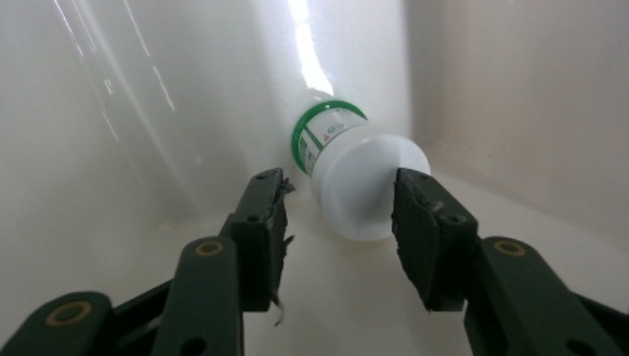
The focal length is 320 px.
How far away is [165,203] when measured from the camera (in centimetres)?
15.0

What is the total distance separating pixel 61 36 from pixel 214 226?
96 millimetres

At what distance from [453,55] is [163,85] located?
0.432 ft

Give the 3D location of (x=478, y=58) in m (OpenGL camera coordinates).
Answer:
(0.077, 0.056, -0.149)

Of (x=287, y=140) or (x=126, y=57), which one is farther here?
(x=287, y=140)

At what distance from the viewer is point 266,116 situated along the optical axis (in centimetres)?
14.6

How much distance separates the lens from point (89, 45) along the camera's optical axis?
0.120 m

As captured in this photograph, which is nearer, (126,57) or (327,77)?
(126,57)

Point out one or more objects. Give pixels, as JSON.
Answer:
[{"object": "white bottle", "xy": [356, 184]}]

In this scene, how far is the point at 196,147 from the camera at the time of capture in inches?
5.67

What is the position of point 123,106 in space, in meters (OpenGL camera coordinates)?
(-0.077, 0.029, -0.131)

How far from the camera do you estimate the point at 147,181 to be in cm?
14.4

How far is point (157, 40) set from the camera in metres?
0.125

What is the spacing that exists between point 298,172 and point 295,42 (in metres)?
0.060

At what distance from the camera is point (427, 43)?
15.0 centimetres

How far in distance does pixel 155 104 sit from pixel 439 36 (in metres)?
0.131

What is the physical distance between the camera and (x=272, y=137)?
150 millimetres
